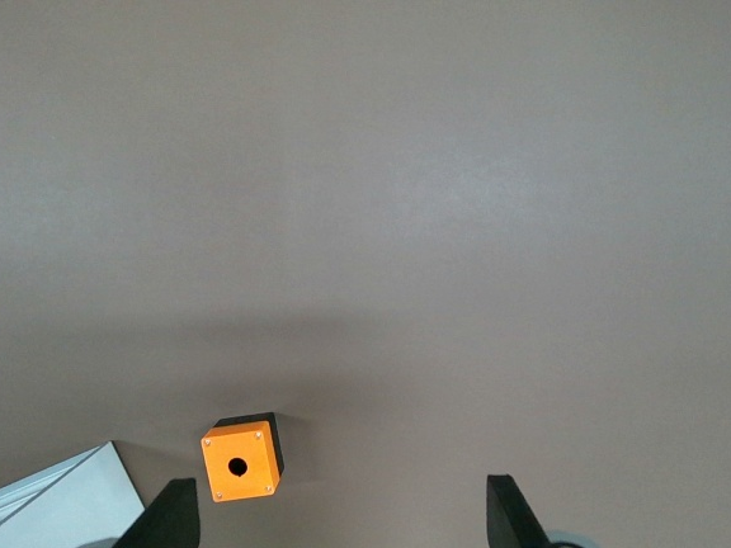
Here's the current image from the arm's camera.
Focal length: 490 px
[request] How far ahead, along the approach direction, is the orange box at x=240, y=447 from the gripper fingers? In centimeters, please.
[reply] Roughly 37.4 cm.
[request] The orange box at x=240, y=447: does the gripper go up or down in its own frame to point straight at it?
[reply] Down.
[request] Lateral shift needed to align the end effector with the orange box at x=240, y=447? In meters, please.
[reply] Left 0.136 m.
